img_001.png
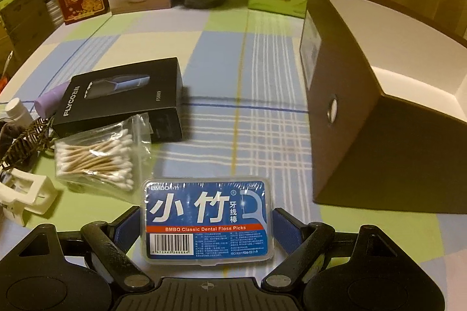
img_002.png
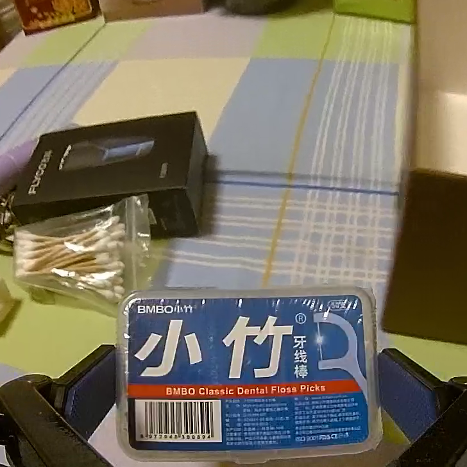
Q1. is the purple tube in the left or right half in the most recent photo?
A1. Left

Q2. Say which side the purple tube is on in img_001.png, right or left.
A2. Left

